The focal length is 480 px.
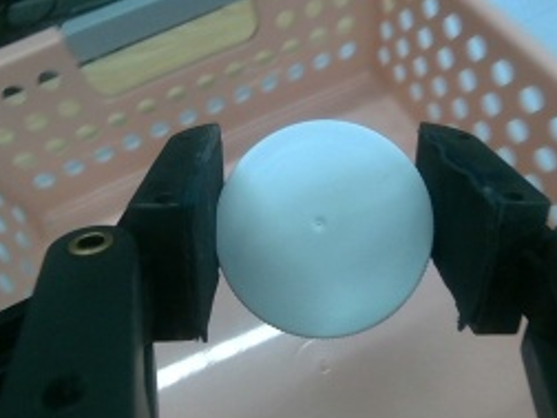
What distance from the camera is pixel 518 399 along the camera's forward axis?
170mm

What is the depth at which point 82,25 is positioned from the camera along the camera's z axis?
19.1 cm

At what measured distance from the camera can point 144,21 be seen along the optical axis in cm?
19.6

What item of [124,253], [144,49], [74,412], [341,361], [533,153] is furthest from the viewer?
[144,49]

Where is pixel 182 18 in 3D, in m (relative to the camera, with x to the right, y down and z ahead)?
(-0.040, -0.080, 0.201)

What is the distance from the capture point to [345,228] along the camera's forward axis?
0.313ft

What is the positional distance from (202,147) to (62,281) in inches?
1.68

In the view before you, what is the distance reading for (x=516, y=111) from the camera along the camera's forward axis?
16.6 cm

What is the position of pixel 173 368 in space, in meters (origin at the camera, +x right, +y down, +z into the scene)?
(-0.042, 0.064, 0.197)

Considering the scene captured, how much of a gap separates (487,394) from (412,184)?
0.114 metres

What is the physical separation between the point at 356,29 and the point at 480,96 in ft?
0.269

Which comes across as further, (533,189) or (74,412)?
(533,189)

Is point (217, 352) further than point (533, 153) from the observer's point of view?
Yes

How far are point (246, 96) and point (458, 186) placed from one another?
0.169 meters

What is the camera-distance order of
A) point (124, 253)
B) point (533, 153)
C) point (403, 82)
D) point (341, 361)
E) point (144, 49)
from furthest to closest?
1. point (144, 49)
2. point (403, 82)
3. point (341, 361)
4. point (533, 153)
5. point (124, 253)

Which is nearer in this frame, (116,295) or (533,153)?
(116,295)

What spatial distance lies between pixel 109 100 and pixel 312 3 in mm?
103

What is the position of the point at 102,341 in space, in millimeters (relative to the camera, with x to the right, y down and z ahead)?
(-21, 16, 59)

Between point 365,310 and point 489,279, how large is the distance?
0.024 m

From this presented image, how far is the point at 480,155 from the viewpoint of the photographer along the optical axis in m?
0.094

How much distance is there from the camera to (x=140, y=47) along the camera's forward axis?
0.966 ft

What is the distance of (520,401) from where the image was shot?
170 millimetres

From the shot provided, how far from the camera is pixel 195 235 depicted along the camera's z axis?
8.3 centimetres
